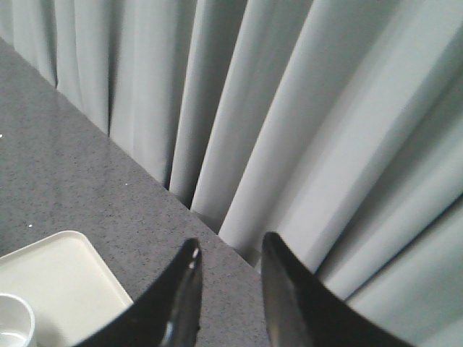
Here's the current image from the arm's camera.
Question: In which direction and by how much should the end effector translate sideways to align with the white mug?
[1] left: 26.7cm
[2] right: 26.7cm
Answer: [1] left: 26.7cm

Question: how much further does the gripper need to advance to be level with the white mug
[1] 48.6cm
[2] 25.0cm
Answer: [2] 25.0cm

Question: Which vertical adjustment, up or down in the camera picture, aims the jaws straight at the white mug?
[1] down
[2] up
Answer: [1] down

